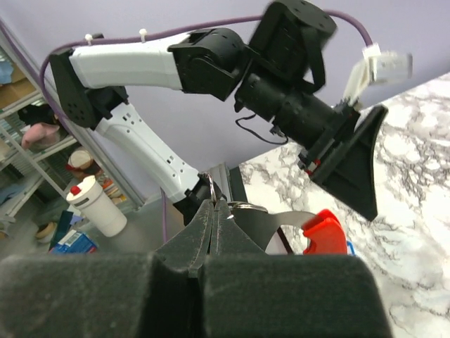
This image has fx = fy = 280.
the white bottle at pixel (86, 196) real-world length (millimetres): 171
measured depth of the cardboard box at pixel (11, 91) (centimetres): 199.0
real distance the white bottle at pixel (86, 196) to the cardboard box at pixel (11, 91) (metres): 1.873
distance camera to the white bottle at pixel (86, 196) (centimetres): 71.0
